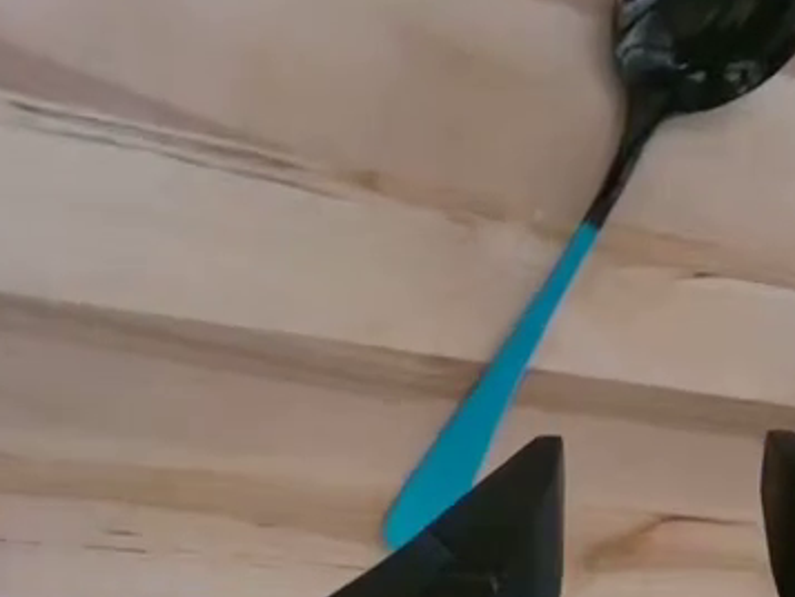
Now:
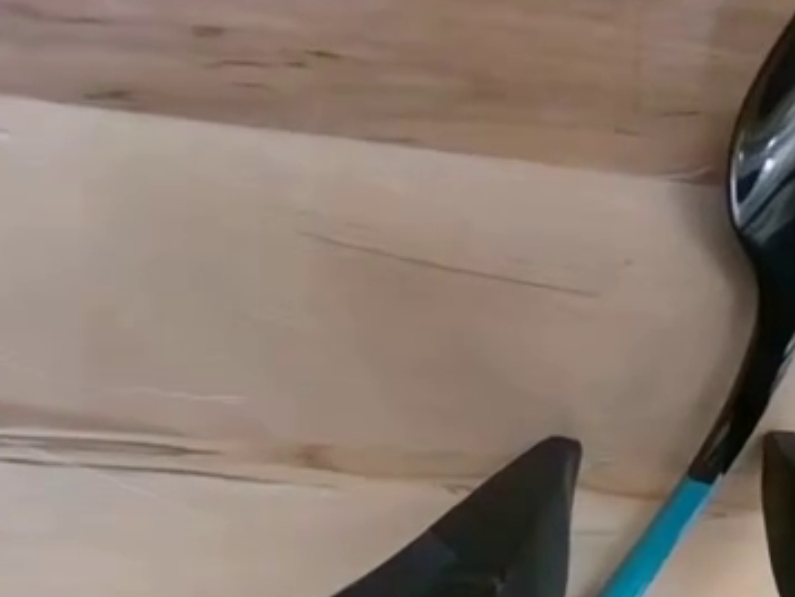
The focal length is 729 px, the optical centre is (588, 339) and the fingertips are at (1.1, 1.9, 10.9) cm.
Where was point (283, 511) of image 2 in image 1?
[351, 223]
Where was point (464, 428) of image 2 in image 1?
[457, 174]
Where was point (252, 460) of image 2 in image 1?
[333, 178]
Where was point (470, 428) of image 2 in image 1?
[461, 174]
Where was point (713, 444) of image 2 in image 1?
[596, 206]
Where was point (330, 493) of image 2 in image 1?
[380, 212]
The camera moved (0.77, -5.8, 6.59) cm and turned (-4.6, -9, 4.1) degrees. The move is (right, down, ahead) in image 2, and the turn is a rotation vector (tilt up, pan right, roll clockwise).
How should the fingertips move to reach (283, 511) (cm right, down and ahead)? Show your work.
Same point in image 1: (351, 223)
Lens distortion: small
Without the rotation = (351, 223) rotated by (4.6, 9, -4.1) degrees = (460, 181)
Disparity in y = 181 - 511 = -330 px
Pixels from centre = 181 - 339 = -158 px
Depth = (focal length * move down - pixels from centre * move ahead) / disparity = (729 * (-5.8) - (-158) * 6.59) / (-330) = (-4228.2 - (-1041.22)) / (-330) = -3186.98 / (-330) = 9.7 cm
Right of the camera = (x - centre x) * depth / focal length = (283 - 588) * 9.7 / 729 = -4.1 cm
Down from the camera = (y - centre y) * depth / focal length = (511 - 339) * 9.7 / 729 = 2.3 cm
From the fingertips = (right, down, depth) - fingertips = (-4.1, 2.3, 9.7) - (1.1, 1.9, 10.9) = (-5.2, 0.4, -1.2) cm
Would closing now pinch that exact spot? no
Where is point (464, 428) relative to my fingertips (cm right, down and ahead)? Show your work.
Same point in image 1: (457, 174)
Lens distortion: small
Without the rotation = (457, 174) rotated by (4.6, 9, -4.1) degrees = (558, 120)
Disparity in y = 120 - 428 = -308 px
Pixels from centre = 120 - 339 = -219 px
Depth = (focal length * move down - pixels from centre * move ahead) / disparity = (729 * (-5.8) - (-219) * 6.59) / (-308) = (-4228.2 - (-1443.21)) / (-308) = -2784.99 / (-308) = 9.0 cm
Right of the camera = (x - centre x) * depth / focal length = (464 - 588) * 9.0 / 729 = -1.5 cm
Down from the camera = (y - centre y) * depth / focal length = (428 - 339) * 9.0 / 729 = 1.1 cm
From the fingertips = (right, down, depth) - fingertips = (-1.5, 1.1, 9.0) - (1.1, 1.9, 10.9) = (-2.6, -0.8, -1.9) cm
Would closing now pinch that exact spot? maybe
